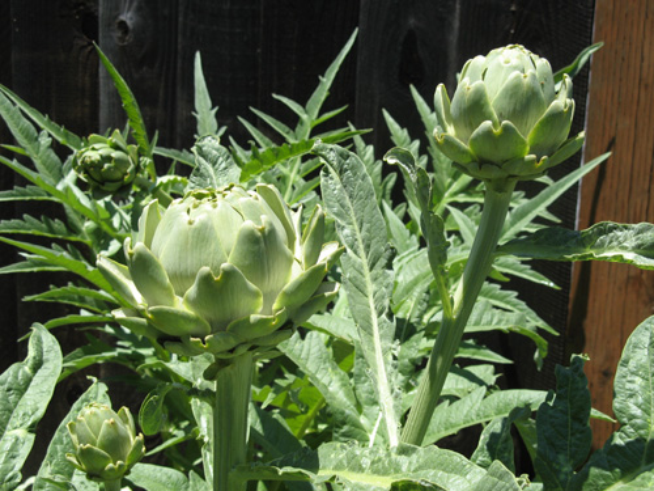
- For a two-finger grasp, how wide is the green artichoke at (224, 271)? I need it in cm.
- Approximately 10.8 cm.
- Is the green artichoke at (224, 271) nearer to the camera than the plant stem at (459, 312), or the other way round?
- The green artichoke.
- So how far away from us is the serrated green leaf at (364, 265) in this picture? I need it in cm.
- Approximately 70.3 cm.
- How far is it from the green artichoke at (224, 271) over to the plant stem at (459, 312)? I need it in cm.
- Approximately 17.1 cm.
